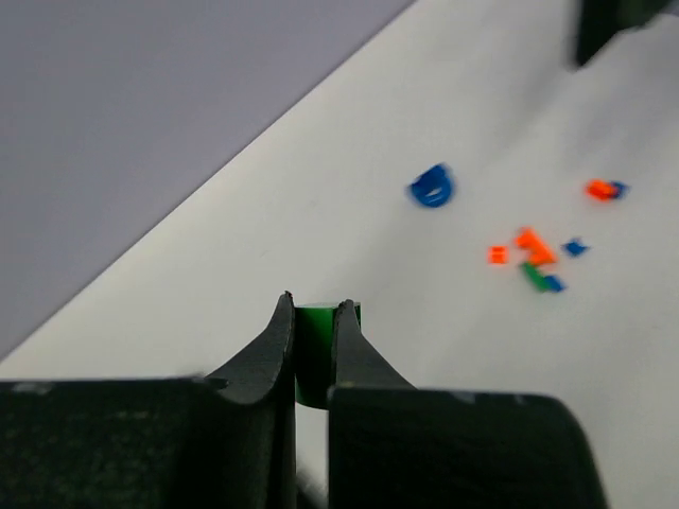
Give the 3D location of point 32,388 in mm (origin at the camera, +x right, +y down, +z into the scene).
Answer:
(-26, 11, 34)

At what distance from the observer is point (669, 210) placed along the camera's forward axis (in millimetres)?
420

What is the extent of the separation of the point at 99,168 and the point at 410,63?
43.2 centimetres

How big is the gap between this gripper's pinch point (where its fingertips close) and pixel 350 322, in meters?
0.033

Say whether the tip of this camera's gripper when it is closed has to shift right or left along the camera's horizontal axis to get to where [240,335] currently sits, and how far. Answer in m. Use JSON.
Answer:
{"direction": "left", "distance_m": 0.096}

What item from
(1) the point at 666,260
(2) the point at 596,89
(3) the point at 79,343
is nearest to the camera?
(1) the point at 666,260

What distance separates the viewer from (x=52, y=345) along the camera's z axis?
18.29 inches

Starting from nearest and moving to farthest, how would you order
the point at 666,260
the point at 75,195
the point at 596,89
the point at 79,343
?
the point at 666,260 → the point at 75,195 → the point at 79,343 → the point at 596,89

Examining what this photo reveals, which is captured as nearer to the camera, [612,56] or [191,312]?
[191,312]

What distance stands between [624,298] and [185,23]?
0.505m

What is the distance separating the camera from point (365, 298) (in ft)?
1.409

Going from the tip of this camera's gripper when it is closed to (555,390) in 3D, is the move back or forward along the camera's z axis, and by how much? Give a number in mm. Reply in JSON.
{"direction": "forward", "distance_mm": 209}

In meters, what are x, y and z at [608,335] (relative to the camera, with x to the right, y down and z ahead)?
(0.245, 0.071, 0.372)

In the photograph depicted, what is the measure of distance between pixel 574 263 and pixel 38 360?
582mm

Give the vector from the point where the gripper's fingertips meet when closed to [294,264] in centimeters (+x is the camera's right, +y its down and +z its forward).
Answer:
(-4.3, -0.9, 31.4)

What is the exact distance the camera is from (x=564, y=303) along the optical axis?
39.3cm

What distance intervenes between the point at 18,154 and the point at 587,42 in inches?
18.88

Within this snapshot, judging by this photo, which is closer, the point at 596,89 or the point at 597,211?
the point at 597,211

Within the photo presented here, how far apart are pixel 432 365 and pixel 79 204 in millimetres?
396

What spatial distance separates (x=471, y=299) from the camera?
41.0 cm

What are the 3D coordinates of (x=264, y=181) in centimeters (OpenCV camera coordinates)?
(-9.4, -9.6, 53.0)

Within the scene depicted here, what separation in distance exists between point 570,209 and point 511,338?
163 mm

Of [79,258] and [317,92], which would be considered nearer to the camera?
[79,258]

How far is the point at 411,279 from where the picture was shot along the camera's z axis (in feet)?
1.415

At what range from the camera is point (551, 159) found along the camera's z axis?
0.474m

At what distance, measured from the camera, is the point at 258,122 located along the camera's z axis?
562 mm

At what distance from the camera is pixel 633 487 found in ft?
1.039
